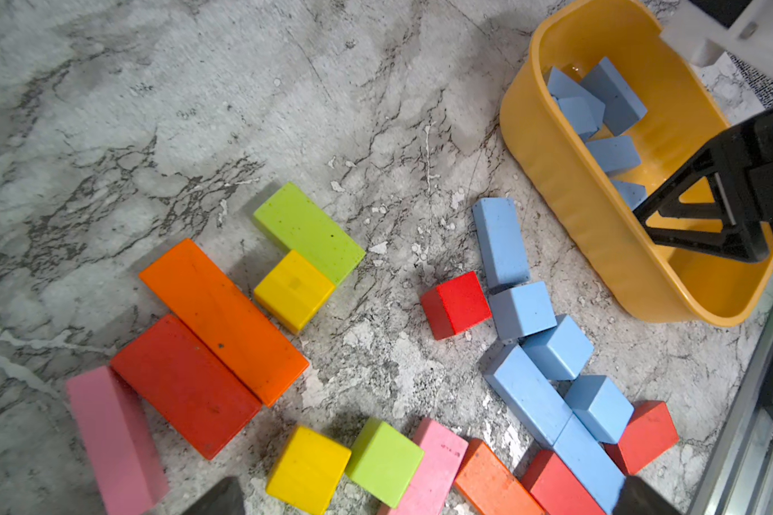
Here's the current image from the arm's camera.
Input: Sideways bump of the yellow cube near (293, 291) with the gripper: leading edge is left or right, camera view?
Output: left
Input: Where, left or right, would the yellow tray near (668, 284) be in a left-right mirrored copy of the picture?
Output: left
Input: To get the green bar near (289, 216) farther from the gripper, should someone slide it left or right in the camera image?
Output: left
